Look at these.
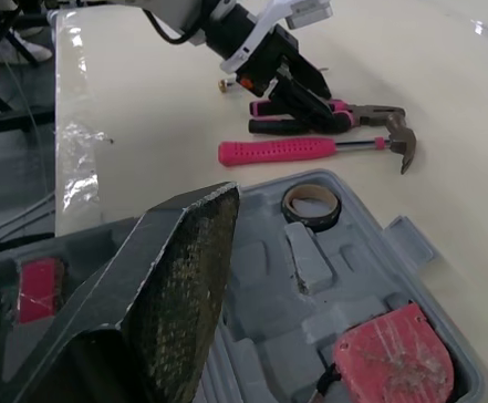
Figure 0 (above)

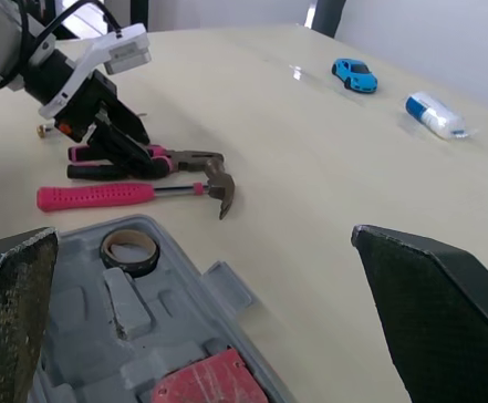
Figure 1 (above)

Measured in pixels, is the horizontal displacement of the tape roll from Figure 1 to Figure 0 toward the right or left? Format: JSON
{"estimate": "right"}
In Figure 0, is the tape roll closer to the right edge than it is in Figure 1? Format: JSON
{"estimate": "yes"}
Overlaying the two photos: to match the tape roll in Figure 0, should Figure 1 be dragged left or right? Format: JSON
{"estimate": "right"}
